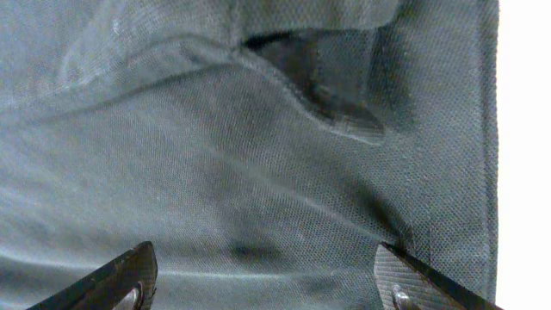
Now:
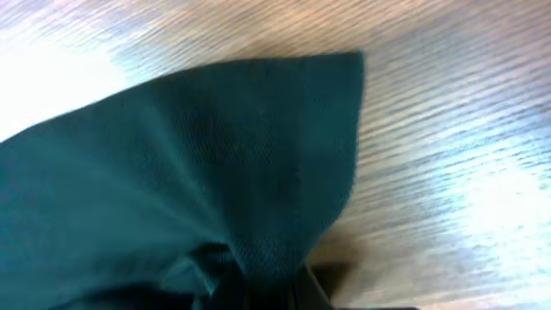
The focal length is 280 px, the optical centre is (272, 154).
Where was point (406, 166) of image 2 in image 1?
out of view
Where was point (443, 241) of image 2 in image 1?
out of view
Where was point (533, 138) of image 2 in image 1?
out of view
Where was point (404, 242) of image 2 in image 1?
out of view
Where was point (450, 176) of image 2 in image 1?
out of view
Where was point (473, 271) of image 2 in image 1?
out of view
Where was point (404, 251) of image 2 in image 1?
out of view
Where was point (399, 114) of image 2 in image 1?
out of view
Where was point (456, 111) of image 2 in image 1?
out of view
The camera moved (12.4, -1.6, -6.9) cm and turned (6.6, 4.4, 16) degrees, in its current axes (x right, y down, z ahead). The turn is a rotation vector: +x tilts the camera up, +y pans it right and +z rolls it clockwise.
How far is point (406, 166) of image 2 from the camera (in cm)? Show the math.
In image 1: out of view, so can't triangulate
Estimated depth ≈ 12.8 cm
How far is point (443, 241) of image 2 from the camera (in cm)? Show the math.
In image 1: out of view, so can't triangulate
Estimated depth ≈ 13.6 cm
